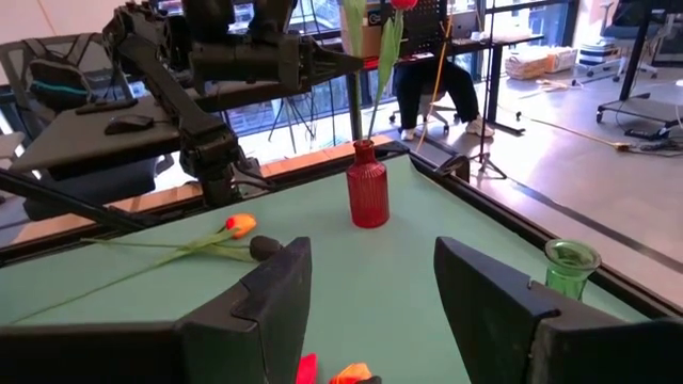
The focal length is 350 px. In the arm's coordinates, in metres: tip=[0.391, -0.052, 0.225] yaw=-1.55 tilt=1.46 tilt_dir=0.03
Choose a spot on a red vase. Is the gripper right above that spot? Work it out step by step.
Red vase: pixel (367, 187)
Spot straight below the gripper: below the picture
Gap right in the picture: about 0.000 m
Gap up in the picture: about 0.354 m
Picture right, in the arm's axes = (cos(yaw), sin(yaw)) = (cos(-1.55), sin(-1.55)) = (0.021, -1.000)
Picture up, in the arm's axes = (-sin(yaw), cos(yaw)) = (1.000, 0.021)
Move = gap right * picture right + gap up * picture up = 0.000 * (0.021, -1.000) + 0.354 * (1.000, 0.021) = (0.354, 0.007) m
New position = tip + move = (0.391, -0.052) + (0.354, 0.007) = (0.745, -0.045) m
Length of the move = sqrt(0.354^2 + 0.007^2) = 0.354 m
Lined up (within 0.02 m)? 0.354 >= 0.02, so no
